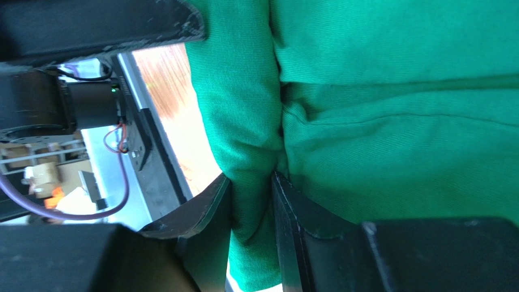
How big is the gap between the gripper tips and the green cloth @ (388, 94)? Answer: Roughly 8.1 centimeters.
